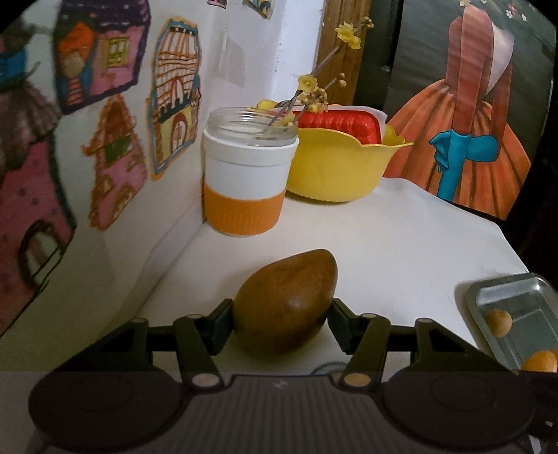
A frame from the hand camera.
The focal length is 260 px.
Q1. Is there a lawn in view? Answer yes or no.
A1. no

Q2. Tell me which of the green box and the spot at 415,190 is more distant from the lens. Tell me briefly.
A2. This image doesn't seem to have a green box in it.

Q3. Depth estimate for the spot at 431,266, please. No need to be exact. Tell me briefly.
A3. Maybe 25 cm.

